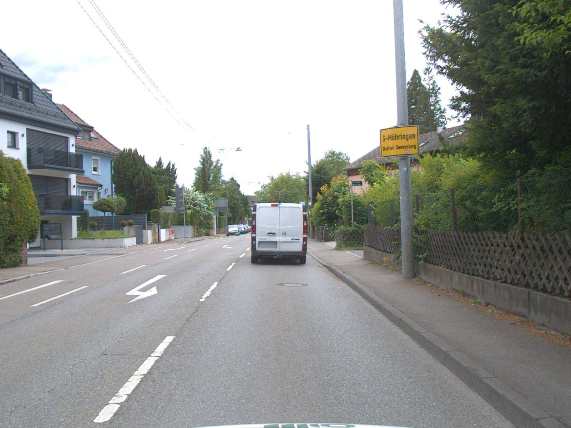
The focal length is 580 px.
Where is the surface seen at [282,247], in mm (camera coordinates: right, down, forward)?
(-95, 995, 18115)

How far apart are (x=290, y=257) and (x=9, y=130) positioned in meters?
22.4

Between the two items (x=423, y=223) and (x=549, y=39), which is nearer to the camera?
(x=549, y=39)

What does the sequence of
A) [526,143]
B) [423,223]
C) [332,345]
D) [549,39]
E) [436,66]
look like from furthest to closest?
1. [423,223]
2. [436,66]
3. [526,143]
4. [332,345]
5. [549,39]

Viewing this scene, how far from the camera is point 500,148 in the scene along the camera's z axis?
950cm

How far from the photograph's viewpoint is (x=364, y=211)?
1068 inches

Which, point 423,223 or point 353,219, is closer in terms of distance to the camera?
point 423,223

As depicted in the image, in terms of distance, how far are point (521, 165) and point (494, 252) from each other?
185cm

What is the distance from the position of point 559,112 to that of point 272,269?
10703mm

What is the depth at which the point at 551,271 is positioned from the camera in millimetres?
7761

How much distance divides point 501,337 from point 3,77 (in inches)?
1318

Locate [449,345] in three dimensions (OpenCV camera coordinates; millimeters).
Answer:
(1795, 1374, 6323)

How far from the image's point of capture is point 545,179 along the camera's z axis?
7.06m

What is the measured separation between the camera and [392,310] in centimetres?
873

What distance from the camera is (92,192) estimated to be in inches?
1861

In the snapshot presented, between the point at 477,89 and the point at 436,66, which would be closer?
the point at 477,89

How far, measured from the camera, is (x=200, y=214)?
68.2 metres

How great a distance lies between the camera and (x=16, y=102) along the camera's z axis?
110 feet

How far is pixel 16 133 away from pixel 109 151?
18.1 metres

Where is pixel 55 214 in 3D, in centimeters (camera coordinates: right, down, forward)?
(-1397, 4, 3491)

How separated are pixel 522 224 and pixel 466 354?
3.68 meters

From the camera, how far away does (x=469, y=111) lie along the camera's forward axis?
34.1ft

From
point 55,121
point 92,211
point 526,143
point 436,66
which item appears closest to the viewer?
point 526,143
